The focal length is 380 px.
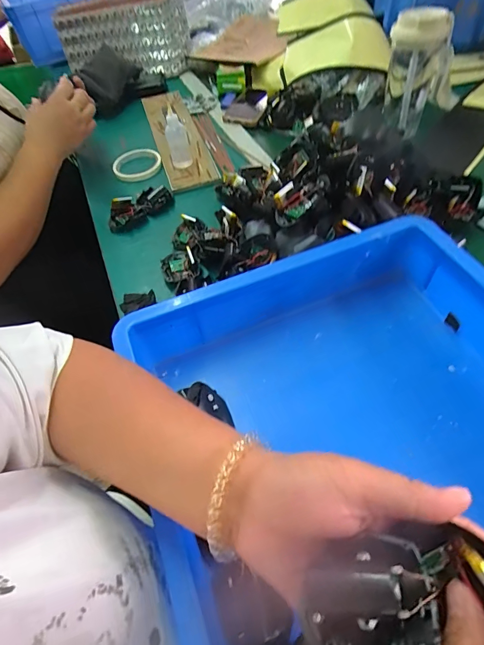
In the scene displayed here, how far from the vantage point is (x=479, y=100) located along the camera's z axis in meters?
0.792

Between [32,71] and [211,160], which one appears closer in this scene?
[211,160]

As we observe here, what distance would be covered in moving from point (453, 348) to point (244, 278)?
9.66 inches

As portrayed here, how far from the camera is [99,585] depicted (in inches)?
8.08

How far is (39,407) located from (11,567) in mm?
98

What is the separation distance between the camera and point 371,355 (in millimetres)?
429

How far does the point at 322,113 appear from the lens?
75.7cm

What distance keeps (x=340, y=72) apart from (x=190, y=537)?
87.7 cm

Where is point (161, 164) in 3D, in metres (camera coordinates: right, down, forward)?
(-0.153, -0.299, 0.711)

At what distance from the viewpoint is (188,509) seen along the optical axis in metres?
0.222

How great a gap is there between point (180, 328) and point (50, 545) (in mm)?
244

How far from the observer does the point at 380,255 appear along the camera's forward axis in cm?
44.8

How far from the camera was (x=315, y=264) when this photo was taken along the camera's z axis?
42.5 centimetres

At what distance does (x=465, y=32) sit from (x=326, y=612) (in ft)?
4.290

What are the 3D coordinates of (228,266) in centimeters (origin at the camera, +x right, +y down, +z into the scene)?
(-1.6, -6.7, 45.1)

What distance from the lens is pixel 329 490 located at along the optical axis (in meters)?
0.182

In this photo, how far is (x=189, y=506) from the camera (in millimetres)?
221

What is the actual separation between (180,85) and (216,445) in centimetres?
94.1

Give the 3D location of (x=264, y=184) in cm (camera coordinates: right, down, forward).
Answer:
(3.2, -19.7, 53.6)

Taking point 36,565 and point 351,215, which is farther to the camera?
point 351,215

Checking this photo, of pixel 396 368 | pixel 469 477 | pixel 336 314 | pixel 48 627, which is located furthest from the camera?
pixel 336 314

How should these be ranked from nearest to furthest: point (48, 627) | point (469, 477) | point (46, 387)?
point (48, 627) < point (46, 387) < point (469, 477)

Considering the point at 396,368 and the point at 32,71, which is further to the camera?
the point at 32,71
